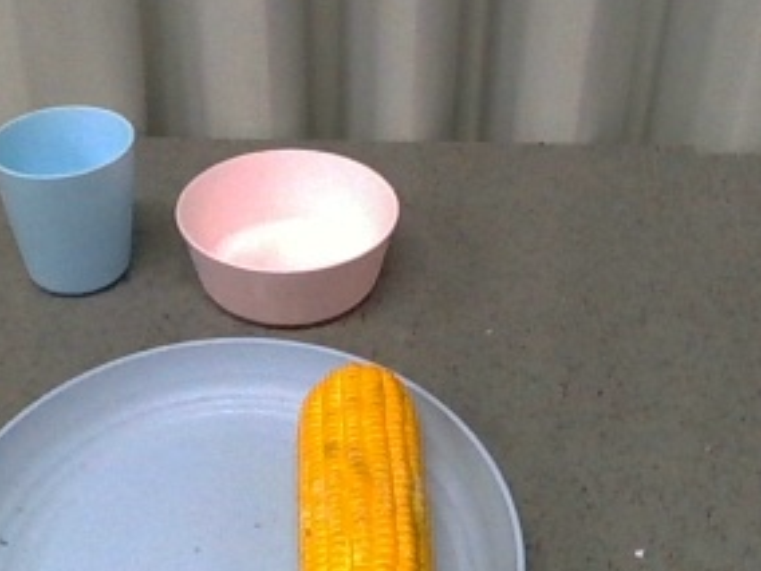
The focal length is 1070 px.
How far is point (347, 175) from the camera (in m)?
0.614
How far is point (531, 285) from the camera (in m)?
0.584
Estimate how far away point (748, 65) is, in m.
0.688
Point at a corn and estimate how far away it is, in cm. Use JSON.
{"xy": [365, 553], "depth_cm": 36.8}
